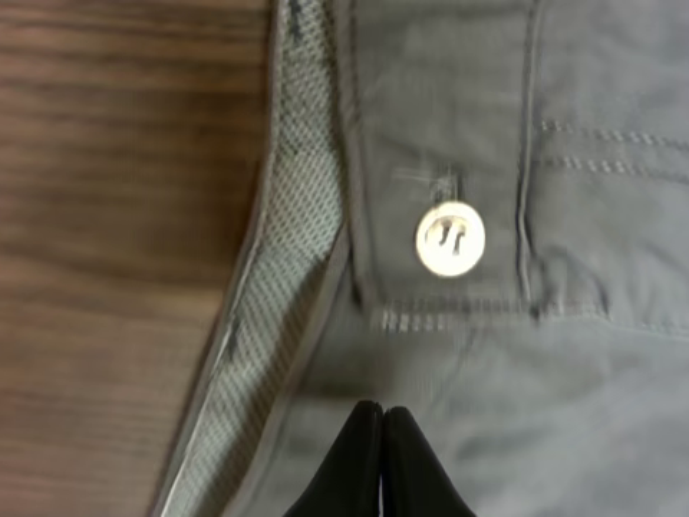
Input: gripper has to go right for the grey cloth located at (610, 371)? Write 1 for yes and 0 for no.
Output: 1
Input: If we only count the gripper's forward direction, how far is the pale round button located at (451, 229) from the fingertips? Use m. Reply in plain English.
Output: The gripper's remaining advance to be level with the pale round button located at (451, 229) is 0.031m.
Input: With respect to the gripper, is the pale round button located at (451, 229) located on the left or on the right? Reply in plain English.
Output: Aligning the TCP with the pale round button located at (451, 229) requires a shift to the right.
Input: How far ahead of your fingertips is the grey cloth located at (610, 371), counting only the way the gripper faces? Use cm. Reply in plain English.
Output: Measured along the approach axis, the fingertips are short of the grey cloth located at (610, 371) by 2.9cm.
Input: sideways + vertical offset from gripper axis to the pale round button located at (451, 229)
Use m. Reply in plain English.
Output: To line the gripper up with the pale round button located at (451, 229) in its own frame, it should move 0.016m right and 0.030m up.
